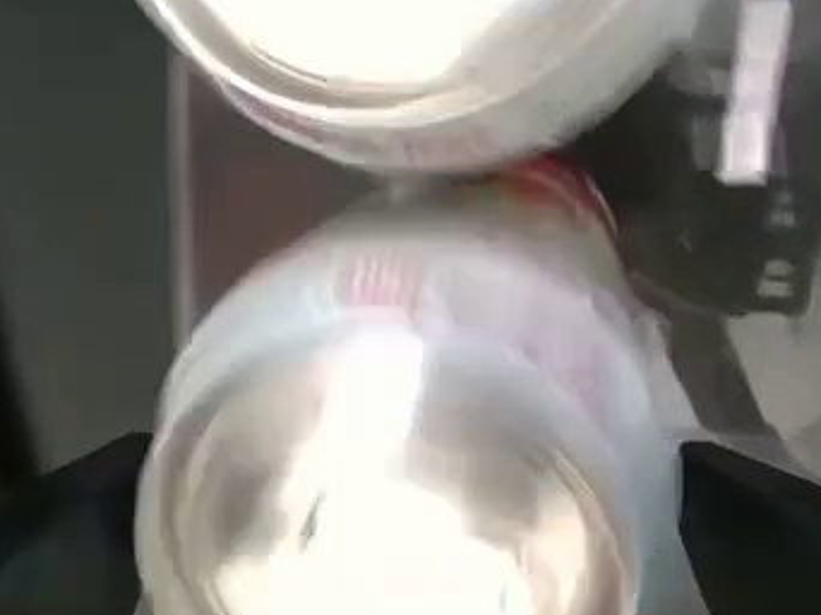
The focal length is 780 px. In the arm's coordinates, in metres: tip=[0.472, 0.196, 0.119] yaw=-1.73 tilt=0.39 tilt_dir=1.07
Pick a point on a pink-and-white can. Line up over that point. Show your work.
Pink-and-white can: pixel (394, 536)
Going straight down, the gripper lands at: (424, 475)
Gap right in the image ≈ 0.004 m
Gap up in the image ≈ 0.005 m (measured parallel to the ground, though from here the point appears below the landing spot)
Image right, in the arm's axes = (cos(yaw), sin(yaw)) = (cos(-1.73), sin(-1.73)) = (-0.159, -0.987)
Image up, in the arm's axes = (-sin(yaw), cos(yaw)) = (0.987, -0.159)
Move = gap right × image right + gap up × image up = 0.004 × (-0.159, -0.987) + 0.005 × (0.987, -0.159) = (0.004, -0.005) m
Goal = tip + move = (0.472, 0.196) + (0.004, -0.005) = (0.476, 0.191) m
Distance to move = √(0.004² + (-0.005)²) = 0.006 m
Lined up before moving (within 0.02 m)? 0.006 < 0.02, so yes
